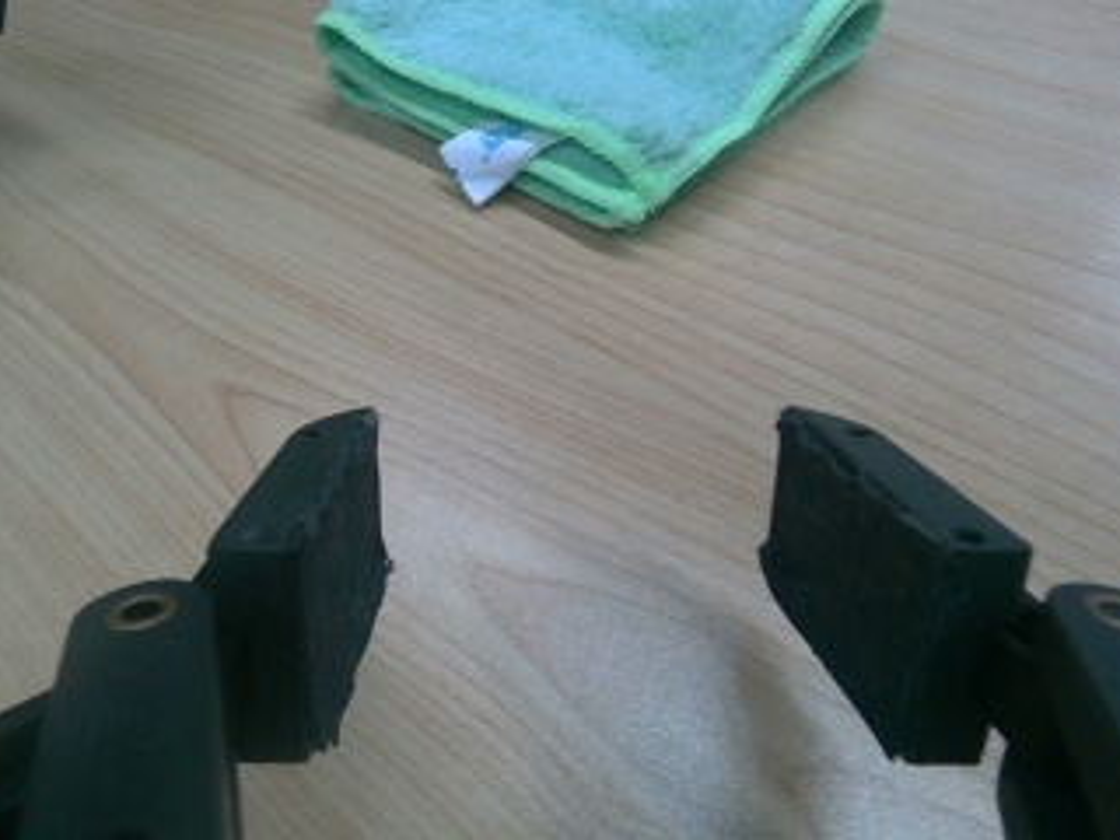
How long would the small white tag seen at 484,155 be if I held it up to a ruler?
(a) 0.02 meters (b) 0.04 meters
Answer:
(a) 0.02 meters
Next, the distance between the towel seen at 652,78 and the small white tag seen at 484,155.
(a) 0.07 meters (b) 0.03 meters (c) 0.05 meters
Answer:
(c) 0.05 meters
